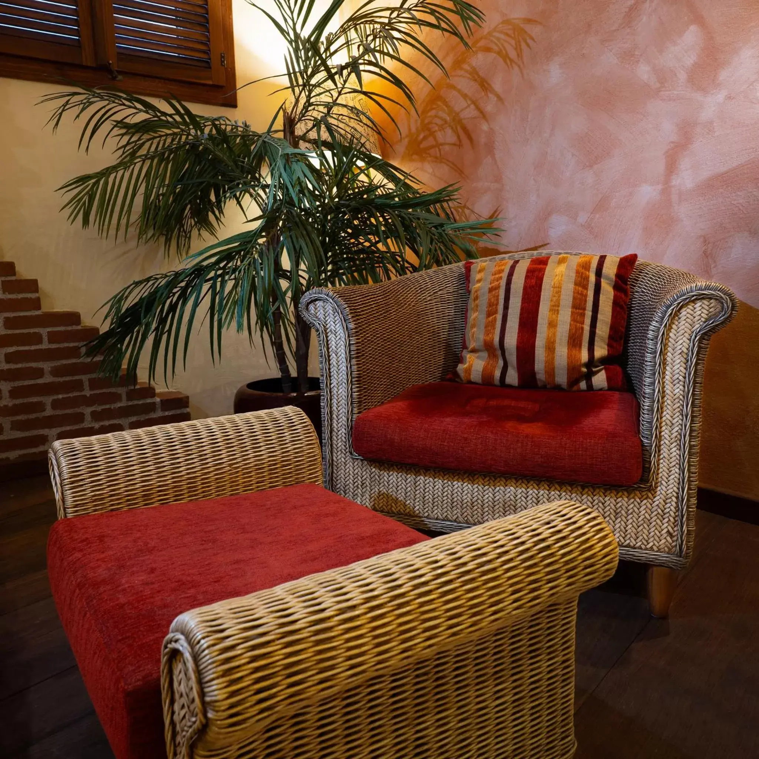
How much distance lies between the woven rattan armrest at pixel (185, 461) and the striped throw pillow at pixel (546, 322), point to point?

They're about 92.7 cm apart.

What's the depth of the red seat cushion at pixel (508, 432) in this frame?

It's about 207.6 cm away.

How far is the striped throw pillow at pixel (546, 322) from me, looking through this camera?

233.7 cm or so.

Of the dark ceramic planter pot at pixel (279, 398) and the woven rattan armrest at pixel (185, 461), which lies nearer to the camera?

The woven rattan armrest is closest.

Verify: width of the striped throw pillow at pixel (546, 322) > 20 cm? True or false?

True.

